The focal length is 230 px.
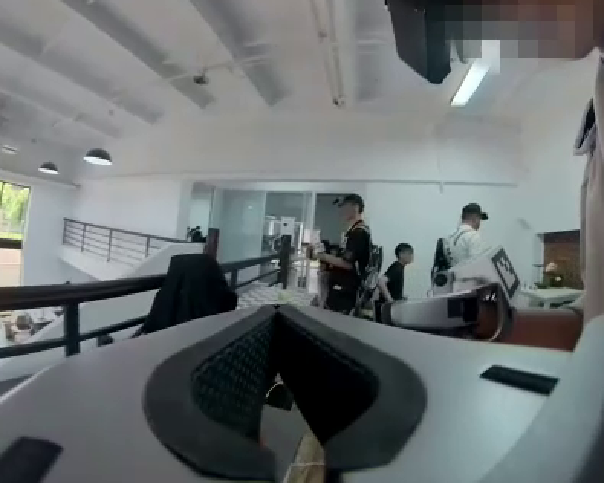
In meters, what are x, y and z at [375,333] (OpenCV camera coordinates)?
(0.028, 0.036, 0.088)

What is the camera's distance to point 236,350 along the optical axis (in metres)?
0.085

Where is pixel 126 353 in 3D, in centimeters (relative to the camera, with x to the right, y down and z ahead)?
(-5.7, 4.0, 6.4)

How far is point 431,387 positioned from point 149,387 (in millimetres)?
76

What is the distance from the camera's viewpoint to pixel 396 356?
73 mm

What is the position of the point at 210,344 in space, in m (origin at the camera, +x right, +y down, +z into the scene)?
(-0.032, 0.038, 0.079)

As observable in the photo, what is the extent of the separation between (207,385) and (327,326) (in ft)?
0.170

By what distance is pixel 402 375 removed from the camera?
2.54 inches

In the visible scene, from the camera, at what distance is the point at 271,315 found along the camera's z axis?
0.106m

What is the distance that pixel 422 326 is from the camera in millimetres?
251

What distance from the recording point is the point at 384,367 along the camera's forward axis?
0.227 feet

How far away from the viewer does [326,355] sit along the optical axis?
0.086 m

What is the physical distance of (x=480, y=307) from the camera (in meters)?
0.252

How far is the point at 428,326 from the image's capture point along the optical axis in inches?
9.89
